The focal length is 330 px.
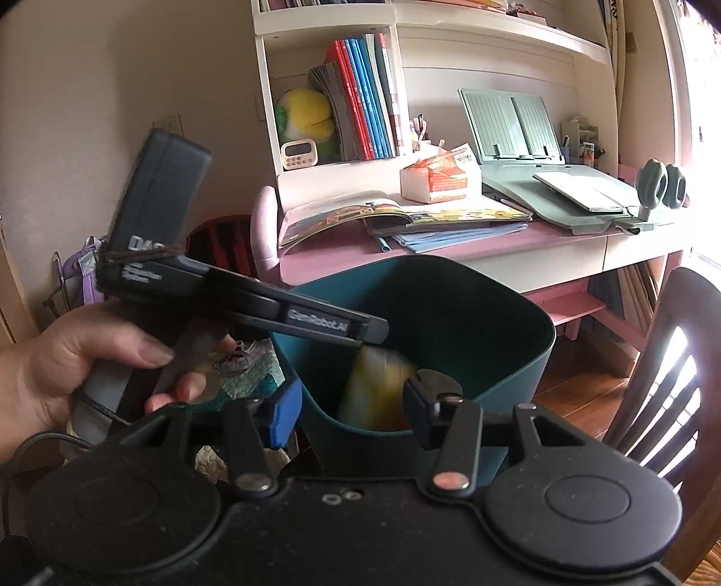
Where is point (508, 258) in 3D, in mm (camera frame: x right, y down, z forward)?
(220, -68, 442)

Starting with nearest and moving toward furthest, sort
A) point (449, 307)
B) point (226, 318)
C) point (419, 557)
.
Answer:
point (419, 557) → point (226, 318) → point (449, 307)

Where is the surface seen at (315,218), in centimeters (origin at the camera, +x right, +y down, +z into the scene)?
(-6.0, -13.6, 51.0)

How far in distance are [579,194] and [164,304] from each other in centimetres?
66.2

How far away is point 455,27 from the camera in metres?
0.664

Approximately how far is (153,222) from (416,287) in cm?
32.8

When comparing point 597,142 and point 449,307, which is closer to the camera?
point 449,307

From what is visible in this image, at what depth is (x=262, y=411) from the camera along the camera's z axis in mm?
92

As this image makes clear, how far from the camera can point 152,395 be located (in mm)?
155

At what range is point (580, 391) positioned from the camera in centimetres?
102.7

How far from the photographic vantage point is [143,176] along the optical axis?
0.114 meters

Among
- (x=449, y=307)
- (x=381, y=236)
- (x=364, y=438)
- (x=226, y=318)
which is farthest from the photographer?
(x=381, y=236)

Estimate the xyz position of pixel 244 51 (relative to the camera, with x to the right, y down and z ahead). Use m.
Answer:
(-0.291, -0.679, 0.670)

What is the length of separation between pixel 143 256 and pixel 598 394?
1.379 m

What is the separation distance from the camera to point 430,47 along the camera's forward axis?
2.393 feet

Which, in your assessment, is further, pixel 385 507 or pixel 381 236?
pixel 381 236

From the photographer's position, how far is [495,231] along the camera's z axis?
447 mm

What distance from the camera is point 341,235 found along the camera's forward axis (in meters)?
0.502

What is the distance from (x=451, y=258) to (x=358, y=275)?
0.414 feet

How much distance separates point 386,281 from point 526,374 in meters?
0.221

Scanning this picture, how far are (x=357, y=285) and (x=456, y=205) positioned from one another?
25.8 cm

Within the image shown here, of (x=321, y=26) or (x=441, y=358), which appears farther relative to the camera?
(x=321, y=26)

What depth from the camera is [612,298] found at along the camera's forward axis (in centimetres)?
102.3
